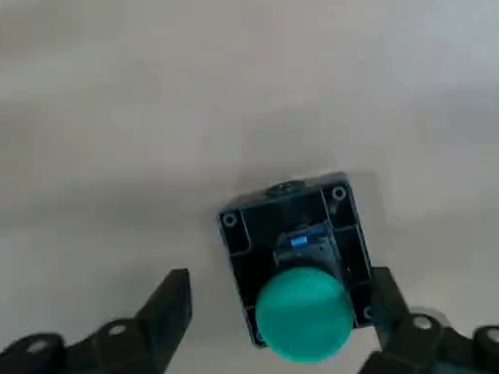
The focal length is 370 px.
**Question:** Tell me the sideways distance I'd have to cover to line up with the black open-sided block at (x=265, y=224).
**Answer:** left 1.2 cm

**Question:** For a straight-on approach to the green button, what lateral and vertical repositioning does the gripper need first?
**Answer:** right 0.9 cm and down 1.4 cm

